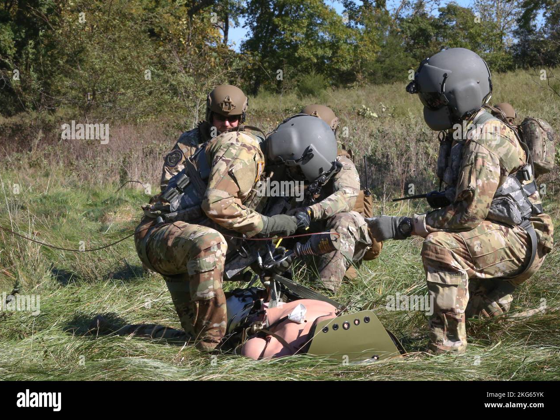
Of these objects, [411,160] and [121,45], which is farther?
[121,45]

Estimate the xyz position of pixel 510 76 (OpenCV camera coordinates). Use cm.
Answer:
(742, -429, 1926)

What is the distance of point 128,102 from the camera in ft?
50.9

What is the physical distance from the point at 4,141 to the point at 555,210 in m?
13.4

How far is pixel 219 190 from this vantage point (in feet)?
13.1

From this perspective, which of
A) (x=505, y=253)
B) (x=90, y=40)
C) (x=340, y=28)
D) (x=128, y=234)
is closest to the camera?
(x=505, y=253)

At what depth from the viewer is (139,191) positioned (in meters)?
10.6

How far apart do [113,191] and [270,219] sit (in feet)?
22.3

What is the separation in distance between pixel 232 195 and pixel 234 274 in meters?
0.79

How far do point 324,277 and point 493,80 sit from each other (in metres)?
15.8

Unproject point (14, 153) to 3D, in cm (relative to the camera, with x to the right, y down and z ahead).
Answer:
(-590, -125, 1332)

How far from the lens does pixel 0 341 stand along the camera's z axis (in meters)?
4.41

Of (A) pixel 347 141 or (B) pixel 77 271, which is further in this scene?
(A) pixel 347 141

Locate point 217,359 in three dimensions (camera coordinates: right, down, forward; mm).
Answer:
(-395, 943, 3789)

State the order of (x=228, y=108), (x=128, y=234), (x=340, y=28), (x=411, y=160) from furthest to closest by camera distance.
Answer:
(x=340, y=28)
(x=411, y=160)
(x=128, y=234)
(x=228, y=108)

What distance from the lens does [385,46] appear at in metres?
30.4

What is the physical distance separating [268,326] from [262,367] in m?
0.38

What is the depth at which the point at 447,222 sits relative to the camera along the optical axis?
3.86 metres

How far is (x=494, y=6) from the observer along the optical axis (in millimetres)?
34589

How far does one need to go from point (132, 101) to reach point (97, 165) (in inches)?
169

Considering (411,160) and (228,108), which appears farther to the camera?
(411,160)

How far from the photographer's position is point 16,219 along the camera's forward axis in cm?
660

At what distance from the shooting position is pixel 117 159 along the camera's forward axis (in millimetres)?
12204
